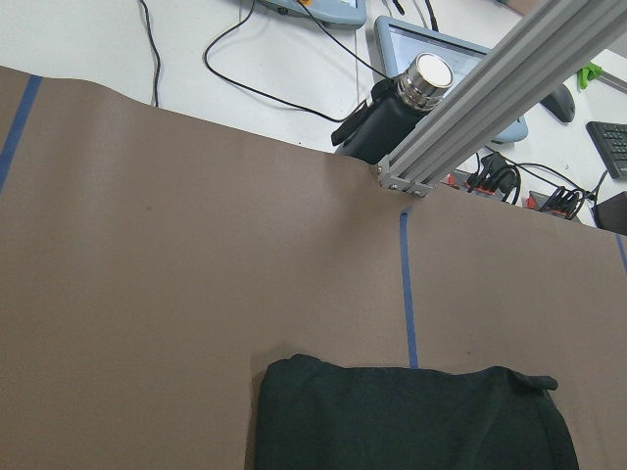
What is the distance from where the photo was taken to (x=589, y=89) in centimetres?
108.3

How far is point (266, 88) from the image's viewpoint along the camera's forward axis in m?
0.68

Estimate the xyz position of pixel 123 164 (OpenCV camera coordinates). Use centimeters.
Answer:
(-17.7, -6.8, 42.5)

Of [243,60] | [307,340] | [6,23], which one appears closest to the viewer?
[307,340]

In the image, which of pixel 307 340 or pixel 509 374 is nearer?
pixel 307 340

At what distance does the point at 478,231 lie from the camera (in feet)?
1.91

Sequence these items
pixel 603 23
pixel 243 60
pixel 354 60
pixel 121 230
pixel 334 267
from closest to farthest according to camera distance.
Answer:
pixel 603 23, pixel 121 230, pixel 334 267, pixel 243 60, pixel 354 60

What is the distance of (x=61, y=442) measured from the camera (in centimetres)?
32.3

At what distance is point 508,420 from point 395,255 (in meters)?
0.21

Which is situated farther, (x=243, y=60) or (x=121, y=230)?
(x=243, y=60)

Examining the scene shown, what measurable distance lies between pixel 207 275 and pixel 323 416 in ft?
0.53

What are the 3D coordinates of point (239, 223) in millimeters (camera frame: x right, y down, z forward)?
(-74, -14, 450)

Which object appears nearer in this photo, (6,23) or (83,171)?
(83,171)

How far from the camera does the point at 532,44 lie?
358 millimetres

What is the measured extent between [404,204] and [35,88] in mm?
400

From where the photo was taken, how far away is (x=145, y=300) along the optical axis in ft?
1.26

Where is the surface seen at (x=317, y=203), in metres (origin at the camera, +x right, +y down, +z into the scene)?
(0.004, -0.038, 0.498)

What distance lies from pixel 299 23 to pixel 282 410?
64.1cm

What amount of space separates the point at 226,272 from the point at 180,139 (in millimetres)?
147

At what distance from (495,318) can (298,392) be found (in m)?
0.27

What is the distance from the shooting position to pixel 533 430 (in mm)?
474

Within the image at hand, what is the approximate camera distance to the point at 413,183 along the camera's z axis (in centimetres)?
53.4

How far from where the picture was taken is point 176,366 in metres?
0.37
